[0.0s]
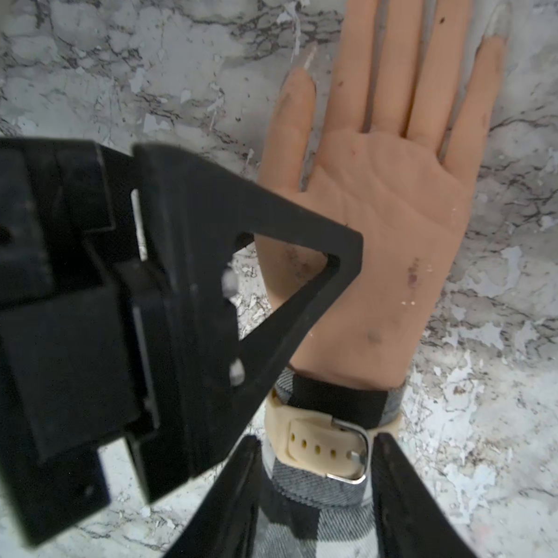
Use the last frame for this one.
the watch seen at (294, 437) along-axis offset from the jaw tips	1.7 centimetres.
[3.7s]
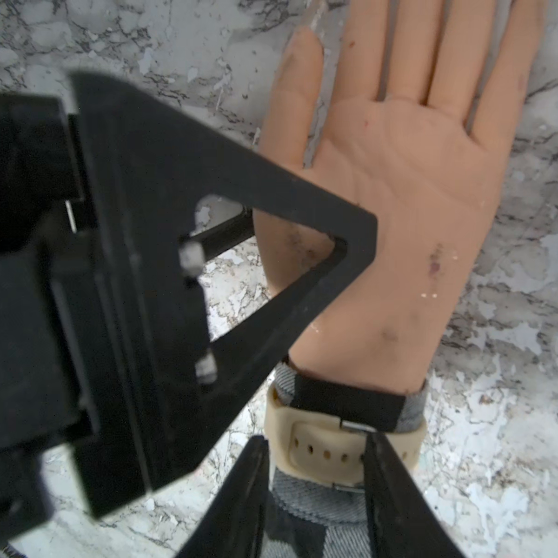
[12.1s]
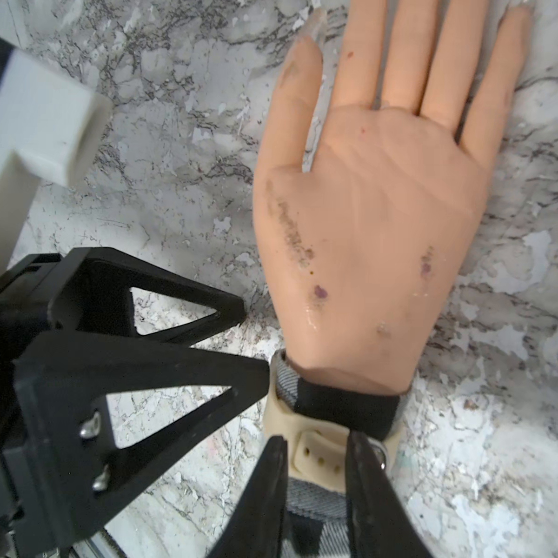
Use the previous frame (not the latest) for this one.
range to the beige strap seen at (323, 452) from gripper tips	0.7 centimetres.
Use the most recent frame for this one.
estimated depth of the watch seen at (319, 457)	10.4 centimetres.
